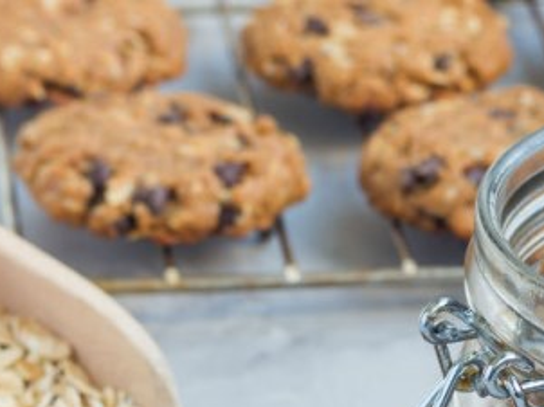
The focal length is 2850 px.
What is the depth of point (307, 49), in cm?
76.3
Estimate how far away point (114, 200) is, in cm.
69.1
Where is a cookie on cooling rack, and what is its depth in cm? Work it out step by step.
Location: (163, 168)
Endpoints: (15, 157), (307, 175)
Size in the image = sqrt((307 - 15)^2 + (175 - 157)^2) = 293 px
Actual size: about 7.2 cm
Depth = focal length * actual size / size in the image = 2850 * 7.2 / 293 = 70.0 cm
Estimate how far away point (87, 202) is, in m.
0.69
